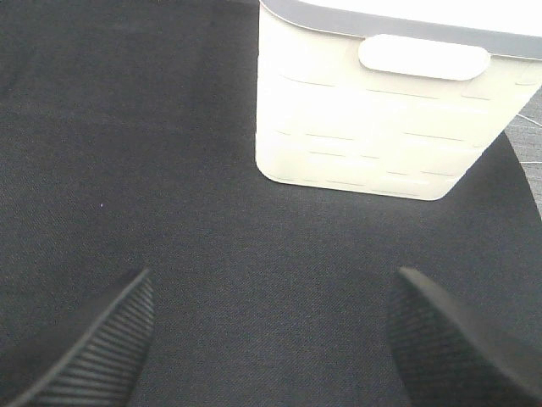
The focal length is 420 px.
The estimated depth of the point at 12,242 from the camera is 382 mm.
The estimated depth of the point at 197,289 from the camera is 373 mm.
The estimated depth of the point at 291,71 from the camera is 327 mm.
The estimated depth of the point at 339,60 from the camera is 313 mm.
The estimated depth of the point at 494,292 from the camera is 404 mm.
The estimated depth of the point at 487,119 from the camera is 351 mm.
